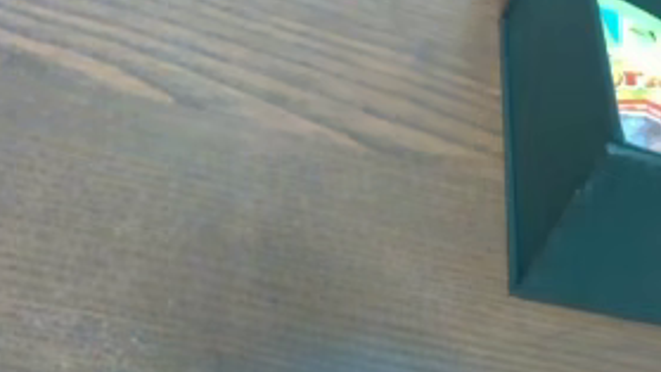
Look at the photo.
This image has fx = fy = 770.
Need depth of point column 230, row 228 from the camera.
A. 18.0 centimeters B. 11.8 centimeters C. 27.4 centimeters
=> C.
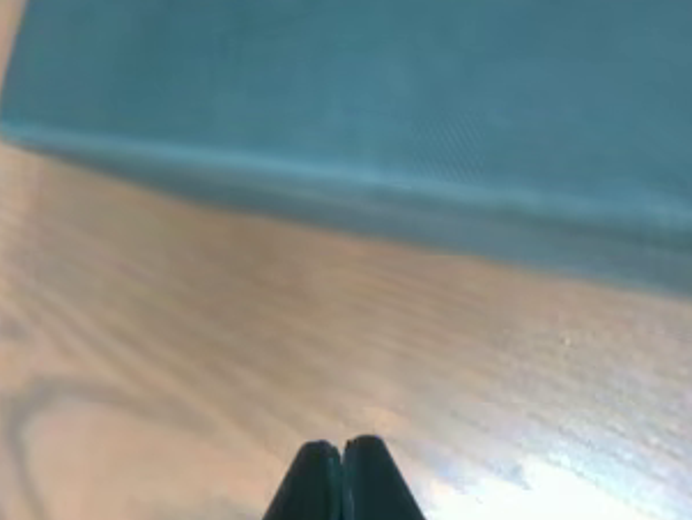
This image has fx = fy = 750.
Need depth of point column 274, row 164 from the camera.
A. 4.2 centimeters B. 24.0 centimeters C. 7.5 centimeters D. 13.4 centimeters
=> D.
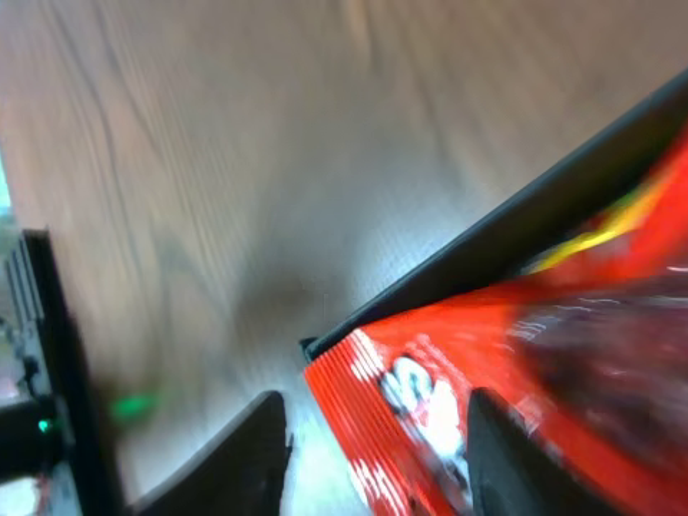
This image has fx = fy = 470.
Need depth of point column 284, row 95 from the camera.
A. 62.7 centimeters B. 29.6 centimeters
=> B.
